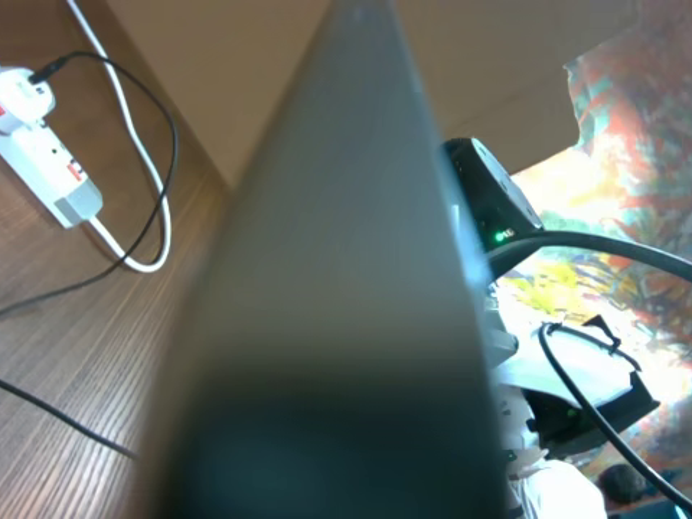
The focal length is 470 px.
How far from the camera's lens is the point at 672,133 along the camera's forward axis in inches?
93.35

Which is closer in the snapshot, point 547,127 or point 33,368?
point 33,368

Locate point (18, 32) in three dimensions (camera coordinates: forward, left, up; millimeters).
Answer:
(532, 369, 255)

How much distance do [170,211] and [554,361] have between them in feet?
1.813

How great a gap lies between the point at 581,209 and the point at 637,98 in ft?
2.053

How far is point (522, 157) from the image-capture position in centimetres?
90.8

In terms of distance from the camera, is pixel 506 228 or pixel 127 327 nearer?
pixel 506 228

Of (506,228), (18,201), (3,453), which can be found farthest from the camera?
(18,201)

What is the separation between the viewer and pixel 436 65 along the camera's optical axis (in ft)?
2.631

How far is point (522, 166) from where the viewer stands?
0.918 meters

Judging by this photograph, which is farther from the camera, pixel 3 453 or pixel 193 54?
pixel 193 54

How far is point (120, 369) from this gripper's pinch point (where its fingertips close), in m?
0.450

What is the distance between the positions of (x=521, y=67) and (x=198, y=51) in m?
0.556

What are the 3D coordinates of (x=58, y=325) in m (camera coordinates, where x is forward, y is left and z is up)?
(0.427, 0.260, -0.059)

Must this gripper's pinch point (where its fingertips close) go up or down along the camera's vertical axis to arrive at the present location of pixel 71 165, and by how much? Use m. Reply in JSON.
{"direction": "up", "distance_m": 0.131}

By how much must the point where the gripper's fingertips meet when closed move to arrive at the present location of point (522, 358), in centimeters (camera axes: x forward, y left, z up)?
(21.2, -11.6, -3.2)

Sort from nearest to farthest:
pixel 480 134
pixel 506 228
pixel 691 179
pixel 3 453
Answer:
pixel 506 228, pixel 3 453, pixel 480 134, pixel 691 179

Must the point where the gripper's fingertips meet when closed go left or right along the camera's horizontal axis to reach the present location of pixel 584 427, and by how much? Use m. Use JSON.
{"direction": "right", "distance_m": 0.208}

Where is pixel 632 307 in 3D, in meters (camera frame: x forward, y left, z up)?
(2.841, -1.785, -0.301)

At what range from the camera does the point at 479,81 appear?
821mm

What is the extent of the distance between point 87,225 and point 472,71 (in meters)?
0.652

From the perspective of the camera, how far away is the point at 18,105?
41.5 cm

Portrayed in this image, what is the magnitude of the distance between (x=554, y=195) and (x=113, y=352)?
2.546 metres

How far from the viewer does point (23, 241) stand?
42.9cm

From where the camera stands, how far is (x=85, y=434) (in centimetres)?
40.8

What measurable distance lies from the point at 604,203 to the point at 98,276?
8.914ft

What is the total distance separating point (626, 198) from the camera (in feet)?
8.389
